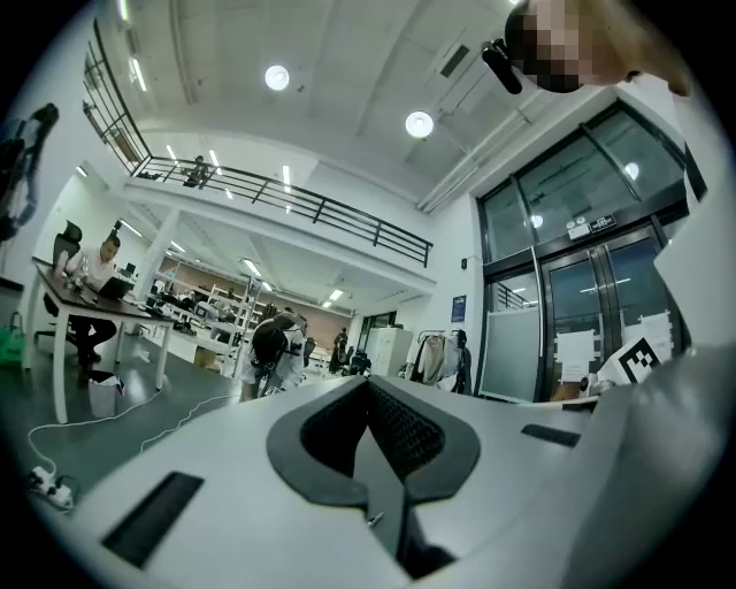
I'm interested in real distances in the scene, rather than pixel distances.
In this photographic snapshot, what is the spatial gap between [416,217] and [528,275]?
9.966ft

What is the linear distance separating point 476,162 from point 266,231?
14.187 ft

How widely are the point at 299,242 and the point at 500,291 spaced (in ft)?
11.804

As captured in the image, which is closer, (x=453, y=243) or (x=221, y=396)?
(x=221, y=396)

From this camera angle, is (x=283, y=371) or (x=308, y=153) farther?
(x=308, y=153)

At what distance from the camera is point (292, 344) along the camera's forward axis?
1183 mm

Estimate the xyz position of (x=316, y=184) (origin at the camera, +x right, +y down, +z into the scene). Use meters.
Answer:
(-1.119, -2.448, 3.545)

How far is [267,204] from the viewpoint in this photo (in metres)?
2.988

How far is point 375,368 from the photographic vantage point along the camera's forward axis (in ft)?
13.236

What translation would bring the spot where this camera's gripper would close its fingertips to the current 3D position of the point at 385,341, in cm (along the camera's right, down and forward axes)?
(46.6, 112.5, 392.0)

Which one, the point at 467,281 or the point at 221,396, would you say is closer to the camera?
the point at 221,396

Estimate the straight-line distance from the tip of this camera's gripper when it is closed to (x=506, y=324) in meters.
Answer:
3.054

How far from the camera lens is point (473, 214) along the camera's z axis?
10.327 feet

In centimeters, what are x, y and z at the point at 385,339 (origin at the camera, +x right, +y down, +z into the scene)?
(47.5, 115.4, 404.2)

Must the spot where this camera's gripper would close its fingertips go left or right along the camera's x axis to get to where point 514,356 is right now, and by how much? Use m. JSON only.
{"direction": "right", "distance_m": 2.107}

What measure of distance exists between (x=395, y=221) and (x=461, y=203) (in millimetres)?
1632

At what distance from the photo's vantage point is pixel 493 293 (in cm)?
265.8

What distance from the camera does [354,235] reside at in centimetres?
349.8

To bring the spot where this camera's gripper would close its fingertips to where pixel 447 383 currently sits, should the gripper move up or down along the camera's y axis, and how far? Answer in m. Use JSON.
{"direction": "down", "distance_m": 1.227}

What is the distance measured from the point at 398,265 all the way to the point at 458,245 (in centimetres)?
132.3

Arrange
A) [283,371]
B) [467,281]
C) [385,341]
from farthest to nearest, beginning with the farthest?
[385,341] > [467,281] > [283,371]

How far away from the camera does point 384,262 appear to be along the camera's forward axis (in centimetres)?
338.2

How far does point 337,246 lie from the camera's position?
3.136 meters

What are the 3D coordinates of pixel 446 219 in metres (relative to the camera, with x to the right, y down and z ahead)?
(1.976, -1.773, 3.859)

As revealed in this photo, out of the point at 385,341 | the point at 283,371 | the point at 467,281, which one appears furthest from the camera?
the point at 385,341

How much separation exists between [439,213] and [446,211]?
0.939 feet

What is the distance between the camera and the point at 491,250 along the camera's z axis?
2942mm
